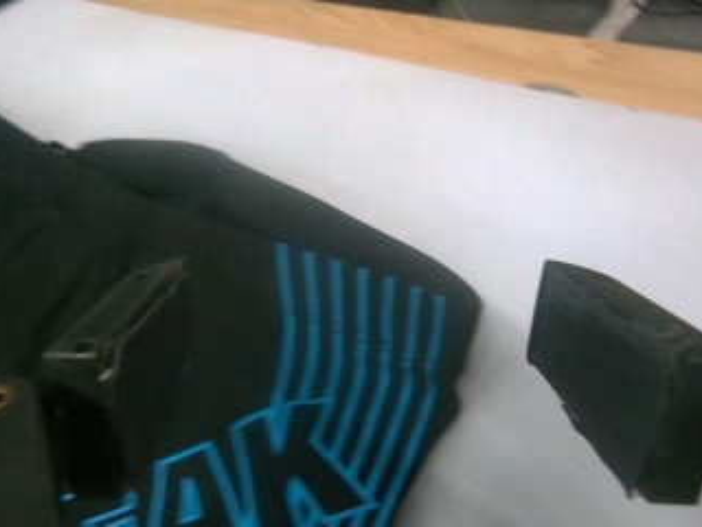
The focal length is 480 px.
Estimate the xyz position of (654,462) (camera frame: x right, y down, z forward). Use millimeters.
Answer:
(43, 28, 71)

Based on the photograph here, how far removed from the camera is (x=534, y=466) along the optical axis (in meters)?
0.150

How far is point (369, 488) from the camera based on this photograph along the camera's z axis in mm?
136

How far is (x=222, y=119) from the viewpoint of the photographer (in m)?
0.296

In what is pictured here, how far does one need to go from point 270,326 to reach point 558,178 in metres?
0.149

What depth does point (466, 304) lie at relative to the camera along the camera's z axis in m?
0.176

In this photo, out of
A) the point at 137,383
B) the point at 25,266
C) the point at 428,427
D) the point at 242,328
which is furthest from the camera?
the point at 25,266

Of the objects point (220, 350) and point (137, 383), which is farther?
point (220, 350)

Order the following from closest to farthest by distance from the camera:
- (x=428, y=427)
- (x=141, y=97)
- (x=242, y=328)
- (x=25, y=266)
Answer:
(x=428, y=427) < (x=242, y=328) < (x=25, y=266) < (x=141, y=97)

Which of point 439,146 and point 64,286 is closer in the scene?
point 64,286

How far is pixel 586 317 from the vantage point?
0.278 feet

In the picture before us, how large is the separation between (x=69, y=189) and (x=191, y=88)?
0.404ft

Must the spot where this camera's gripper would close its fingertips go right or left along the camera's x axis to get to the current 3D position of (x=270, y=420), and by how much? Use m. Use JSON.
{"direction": "left", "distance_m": 0.027}

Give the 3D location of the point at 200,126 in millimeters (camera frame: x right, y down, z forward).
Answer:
(-95, -87, 294)

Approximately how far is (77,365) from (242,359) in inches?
4.65

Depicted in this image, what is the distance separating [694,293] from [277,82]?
0.836 ft

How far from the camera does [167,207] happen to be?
0.742 ft

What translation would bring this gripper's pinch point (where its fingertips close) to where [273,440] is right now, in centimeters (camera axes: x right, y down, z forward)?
(-2.5, 5.0, 3.9)

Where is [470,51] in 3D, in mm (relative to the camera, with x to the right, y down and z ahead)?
(84, -151, 346)

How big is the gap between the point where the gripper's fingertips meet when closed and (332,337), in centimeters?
6.8

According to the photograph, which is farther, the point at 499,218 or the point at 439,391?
the point at 499,218

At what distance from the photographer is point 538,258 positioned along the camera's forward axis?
20.2 centimetres

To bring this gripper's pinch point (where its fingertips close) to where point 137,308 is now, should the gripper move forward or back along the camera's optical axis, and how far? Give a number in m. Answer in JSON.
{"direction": "back", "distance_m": 0.040}

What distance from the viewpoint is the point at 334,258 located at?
7.59 inches

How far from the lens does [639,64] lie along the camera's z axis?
0.309m

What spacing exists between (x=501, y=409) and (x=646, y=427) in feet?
0.306

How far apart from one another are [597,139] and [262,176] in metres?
0.165
